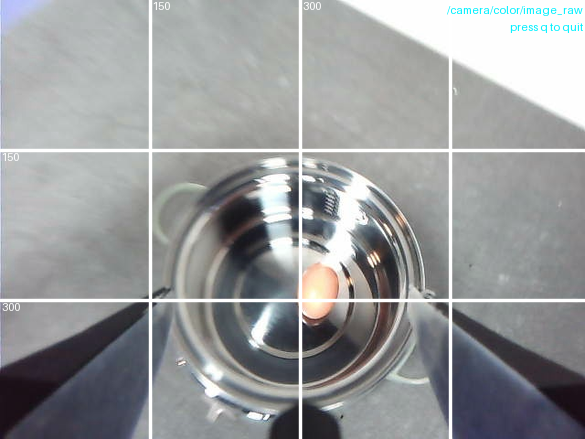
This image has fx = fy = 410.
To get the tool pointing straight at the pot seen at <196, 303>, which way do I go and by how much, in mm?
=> I'd say 94 mm left and 139 mm down.
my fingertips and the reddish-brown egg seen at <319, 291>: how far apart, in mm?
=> I estimate 275 mm.
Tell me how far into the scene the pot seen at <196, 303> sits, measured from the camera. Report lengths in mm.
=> The pot seen at <196, 303> sits about 381 mm away.
